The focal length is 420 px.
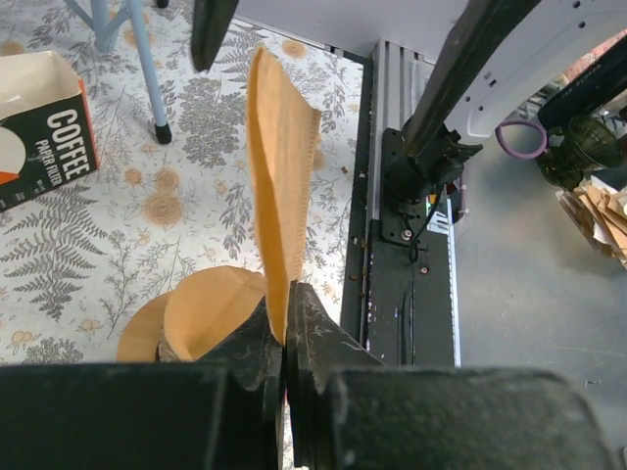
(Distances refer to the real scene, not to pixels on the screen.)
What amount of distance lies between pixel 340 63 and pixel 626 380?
2.132 ft

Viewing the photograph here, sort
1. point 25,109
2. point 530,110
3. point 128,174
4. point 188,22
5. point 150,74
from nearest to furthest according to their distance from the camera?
1. point 25,109
2. point 150,74
3. point 128,174
4. point 188,22
5. point 530,110

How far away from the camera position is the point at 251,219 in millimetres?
529

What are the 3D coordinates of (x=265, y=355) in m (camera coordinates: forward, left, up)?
(0.081, 0.009, -0.023)

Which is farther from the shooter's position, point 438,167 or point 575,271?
point 575,271

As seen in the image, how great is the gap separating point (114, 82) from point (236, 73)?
0.17 m

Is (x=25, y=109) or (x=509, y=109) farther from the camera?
(x=509, y=109)

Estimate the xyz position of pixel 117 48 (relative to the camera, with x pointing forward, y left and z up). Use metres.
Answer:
(0.575, 0.273, 0.260)

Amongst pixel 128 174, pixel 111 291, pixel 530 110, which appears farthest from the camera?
pixel 530 110

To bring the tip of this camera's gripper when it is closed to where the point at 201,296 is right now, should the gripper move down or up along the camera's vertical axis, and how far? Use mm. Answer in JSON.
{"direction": "down", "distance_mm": 22}

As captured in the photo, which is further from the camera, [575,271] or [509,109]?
[575,271]

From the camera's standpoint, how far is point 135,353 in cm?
33.2

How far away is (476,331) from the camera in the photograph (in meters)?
0.56

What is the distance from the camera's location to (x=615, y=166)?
0.73 metres

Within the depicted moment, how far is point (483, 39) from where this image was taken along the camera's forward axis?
127mm

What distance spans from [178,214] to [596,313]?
0.63 m

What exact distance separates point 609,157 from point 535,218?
169 mm

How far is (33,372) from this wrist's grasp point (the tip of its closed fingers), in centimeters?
11.8

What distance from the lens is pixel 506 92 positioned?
17.36 inches

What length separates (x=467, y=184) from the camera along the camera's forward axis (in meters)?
0.68

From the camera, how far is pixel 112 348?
41.3 centimetres

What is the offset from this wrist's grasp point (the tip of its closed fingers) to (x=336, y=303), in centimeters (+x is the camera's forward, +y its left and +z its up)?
(37.0, -3.5, -6.3)

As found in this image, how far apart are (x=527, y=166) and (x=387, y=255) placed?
36.1 centimetres

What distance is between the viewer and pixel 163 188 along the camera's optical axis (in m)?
0.51

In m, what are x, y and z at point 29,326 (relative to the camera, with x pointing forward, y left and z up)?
(0.397, 0.277, -0.089)

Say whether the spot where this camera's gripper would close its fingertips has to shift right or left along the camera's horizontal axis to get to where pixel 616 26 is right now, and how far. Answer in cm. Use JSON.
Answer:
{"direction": "right", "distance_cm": 27.0}

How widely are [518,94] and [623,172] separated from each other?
440mm
